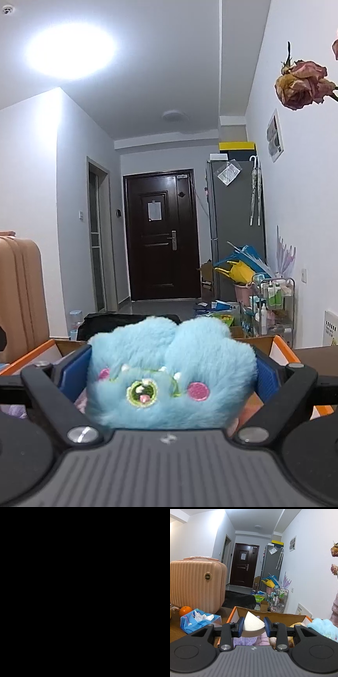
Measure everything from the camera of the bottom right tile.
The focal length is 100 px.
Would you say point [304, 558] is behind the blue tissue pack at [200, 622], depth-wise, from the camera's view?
yep
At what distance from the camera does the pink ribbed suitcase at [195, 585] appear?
approximately 347mm
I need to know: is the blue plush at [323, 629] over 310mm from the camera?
nope
